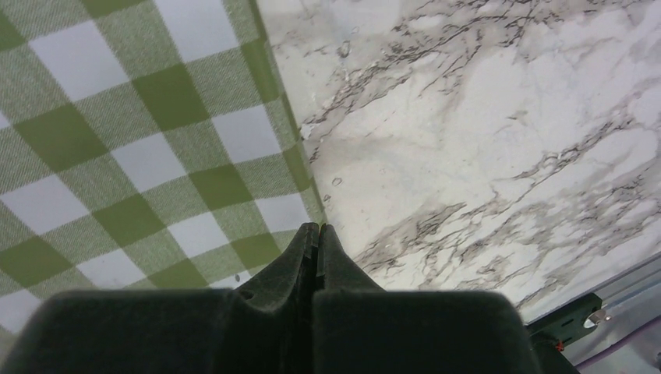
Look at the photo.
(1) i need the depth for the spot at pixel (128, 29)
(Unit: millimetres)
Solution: 133 millimetres.
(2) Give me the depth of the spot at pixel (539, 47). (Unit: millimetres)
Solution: 193 millimetres.
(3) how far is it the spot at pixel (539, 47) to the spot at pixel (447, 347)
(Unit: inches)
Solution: 8.6 inches.
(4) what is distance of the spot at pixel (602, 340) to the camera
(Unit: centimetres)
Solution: 44.2 centimetres.
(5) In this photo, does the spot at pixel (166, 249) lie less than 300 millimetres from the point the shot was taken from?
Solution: Yes.
